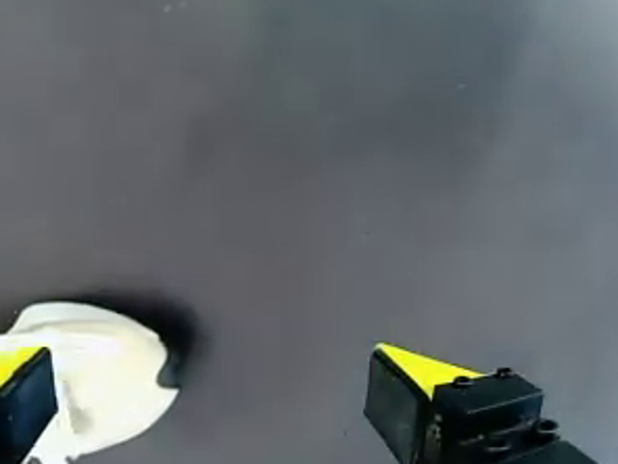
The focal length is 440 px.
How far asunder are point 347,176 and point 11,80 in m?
0.27

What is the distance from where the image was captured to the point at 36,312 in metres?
0.26

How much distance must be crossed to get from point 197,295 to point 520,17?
1.292 feet

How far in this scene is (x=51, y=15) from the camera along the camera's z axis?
0.882 ft

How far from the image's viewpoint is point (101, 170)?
0.28 m

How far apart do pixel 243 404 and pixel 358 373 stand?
0.297 feet

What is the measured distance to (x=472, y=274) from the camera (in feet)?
1.16

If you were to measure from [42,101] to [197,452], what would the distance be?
0.970 ft

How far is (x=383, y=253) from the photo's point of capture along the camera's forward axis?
33.3 cm

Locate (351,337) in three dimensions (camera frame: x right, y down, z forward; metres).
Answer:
(0.034, 0.080, 0.329)

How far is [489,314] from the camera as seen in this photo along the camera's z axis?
35.8 cm

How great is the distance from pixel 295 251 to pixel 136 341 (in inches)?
5.07

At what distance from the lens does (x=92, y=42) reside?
0.913ft

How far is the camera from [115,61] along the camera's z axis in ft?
0.93

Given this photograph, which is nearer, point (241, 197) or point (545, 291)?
point (241, 197)

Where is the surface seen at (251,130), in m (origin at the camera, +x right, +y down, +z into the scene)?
(-0.040, -0.073, 0.308)

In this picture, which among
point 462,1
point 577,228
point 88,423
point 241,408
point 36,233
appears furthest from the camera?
point 577,228

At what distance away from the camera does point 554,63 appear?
375mm

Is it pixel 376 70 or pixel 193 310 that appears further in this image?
pixel 376 70

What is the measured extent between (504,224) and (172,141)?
282 millimetres

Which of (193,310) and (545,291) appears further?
(545,291)

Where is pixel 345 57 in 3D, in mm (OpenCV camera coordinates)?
(32, -133, 323)

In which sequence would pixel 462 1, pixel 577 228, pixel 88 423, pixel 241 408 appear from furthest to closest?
pixel 577 228, pixel 462 1, pixel 241 408, pixel 88 423
